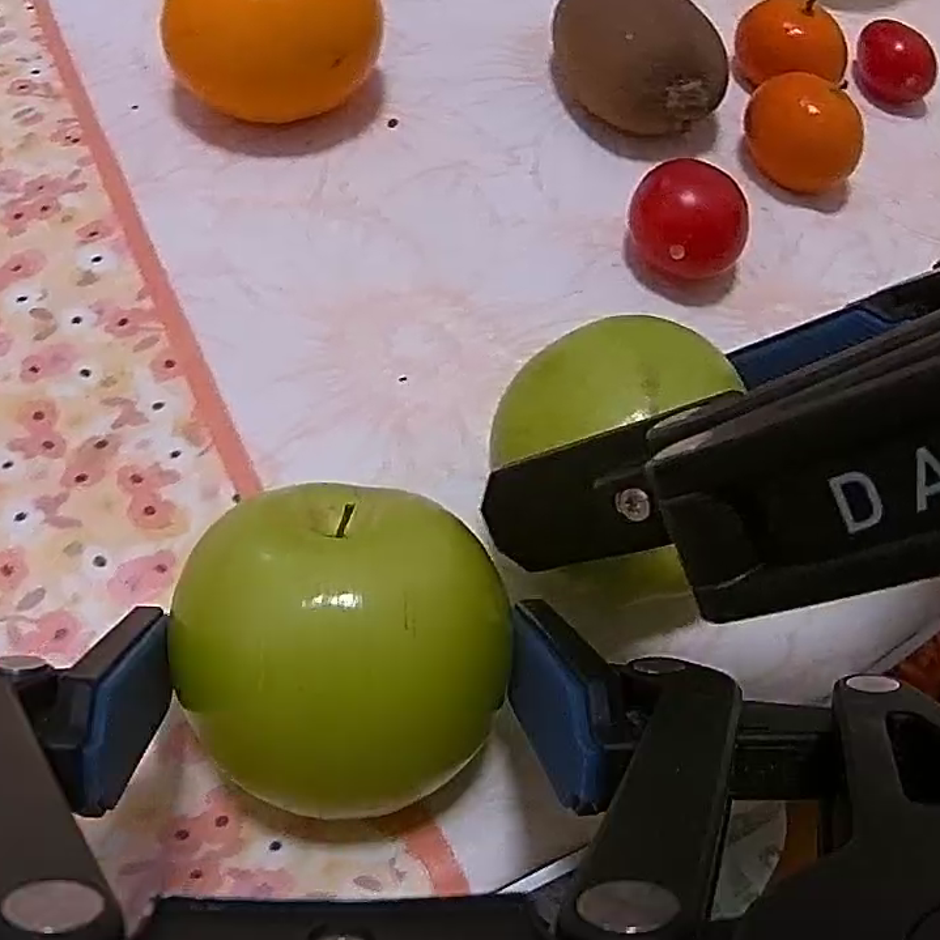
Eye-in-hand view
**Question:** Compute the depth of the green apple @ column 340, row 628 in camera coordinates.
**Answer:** 12.9 centimeters

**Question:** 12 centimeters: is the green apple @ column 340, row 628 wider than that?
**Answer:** no

